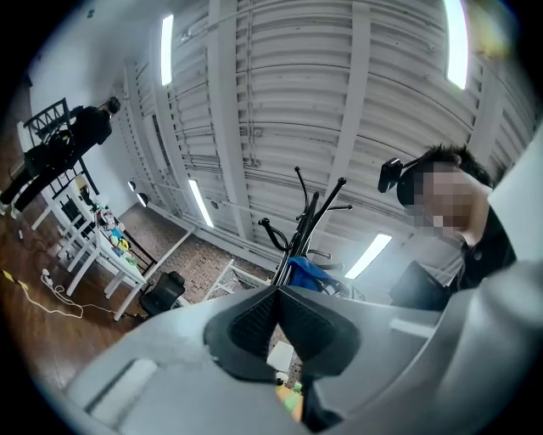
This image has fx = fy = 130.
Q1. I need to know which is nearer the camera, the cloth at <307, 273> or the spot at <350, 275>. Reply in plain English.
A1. From the camera's viewpoint, the closer of the cloth at <307, 273> and the spot at <350, 275> is the cloth at <307, 273>.

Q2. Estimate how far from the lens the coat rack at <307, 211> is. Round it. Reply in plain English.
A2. In camera coordinates, the coat rack at <307, 211> has a depth of 0.5 m.

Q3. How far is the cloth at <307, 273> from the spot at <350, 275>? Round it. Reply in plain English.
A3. Taking depth into account, the cloth at <307, 273> and the spot at <350, 275> are 2.2 m apart.

